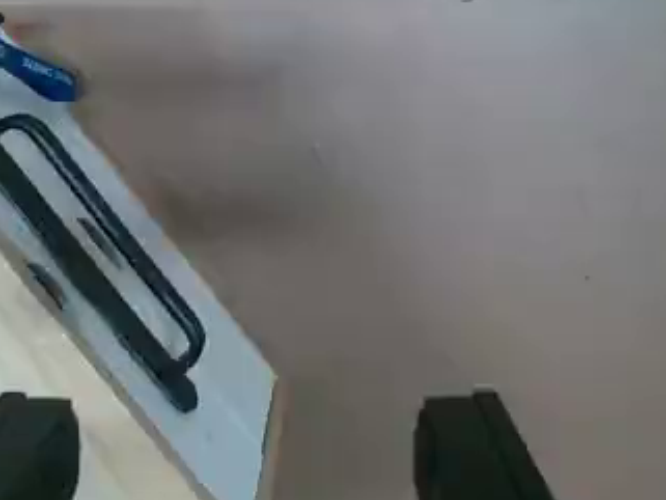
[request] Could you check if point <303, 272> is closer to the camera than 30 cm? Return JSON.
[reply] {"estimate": false}
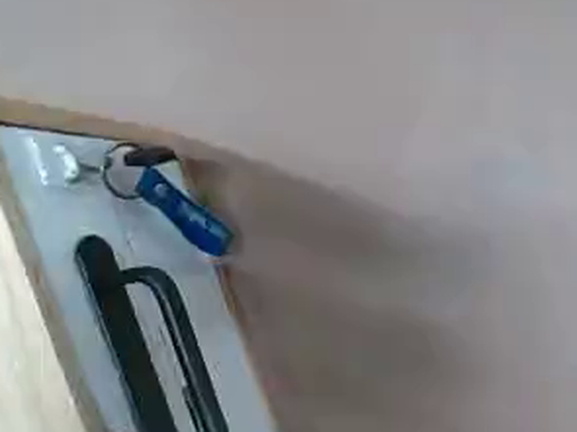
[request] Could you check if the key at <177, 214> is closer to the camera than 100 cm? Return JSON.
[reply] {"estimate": true}
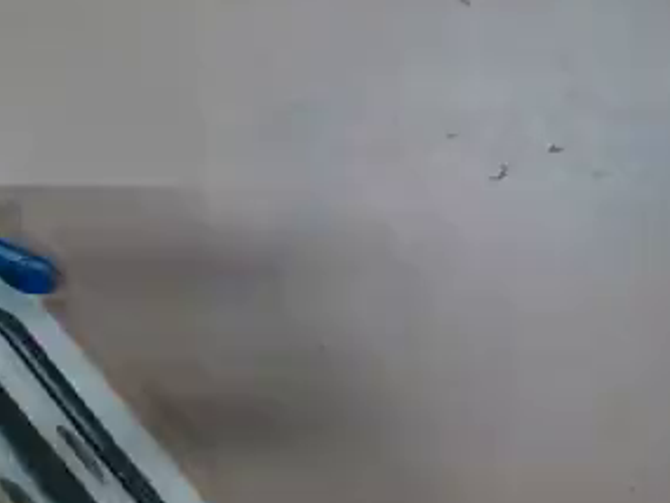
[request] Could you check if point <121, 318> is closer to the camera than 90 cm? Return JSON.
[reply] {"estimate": true}
